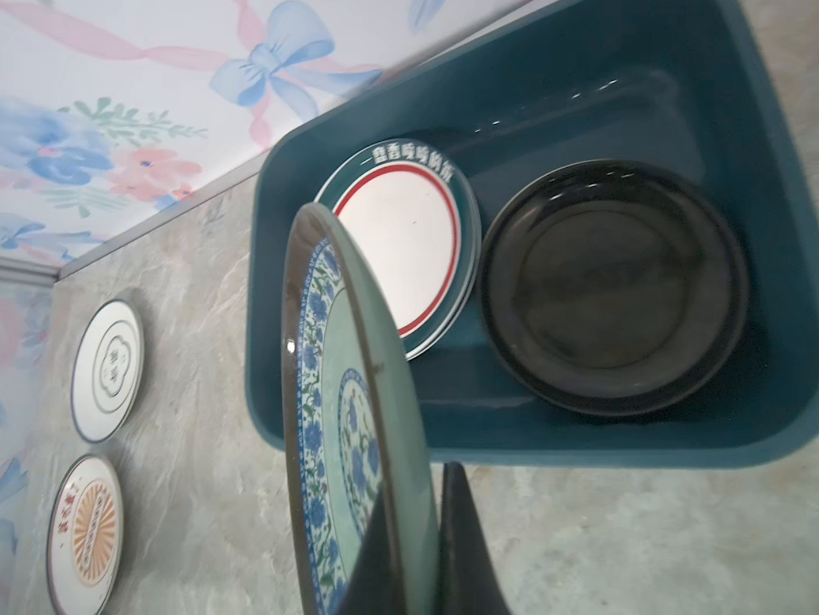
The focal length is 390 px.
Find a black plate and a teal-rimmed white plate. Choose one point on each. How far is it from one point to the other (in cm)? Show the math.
Black plate: at (615, 289), depth: about 24.4 cm
Teal-rimmed white plate: at (399, 247), depth: about 32.1 cm
Offset across the image: about 14.2 cm
Depth offset = 32.1 - 24.4 = 7.7 cm
Straight-line distance = sqrt(offset across the image^2 + depth offset^2) = sqrt(14.2^2 + 7.7^2) = 16.2 cm
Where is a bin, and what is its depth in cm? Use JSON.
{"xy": [783, 222], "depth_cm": 17.4}
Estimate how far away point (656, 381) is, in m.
0.215
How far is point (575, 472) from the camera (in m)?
0.253
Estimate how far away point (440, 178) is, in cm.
30.4
